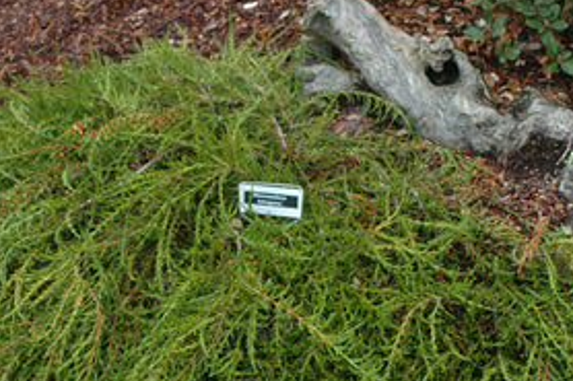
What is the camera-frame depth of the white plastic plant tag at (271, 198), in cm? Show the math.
Edges: (238, 195), (303, 203)
Actual size across the view ≈ 19.2 cm
Size in the image = sqrt((303 - 238)^2 + (203 - 195)^2) = 65 px
Focal length ≈ 890 px
Depth = focal length * actual size / size in the image = 890 * 19.2 / 65 = 262.9 cm
